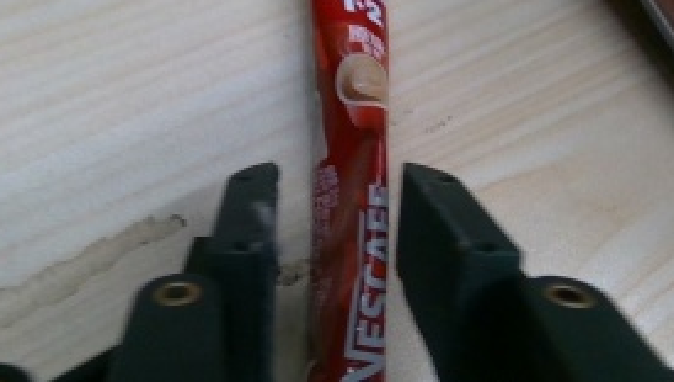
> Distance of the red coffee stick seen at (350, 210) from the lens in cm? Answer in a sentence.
From the viewpoint of this photo, the red coffee stick seen at (350, 210) is 9.7cm away.
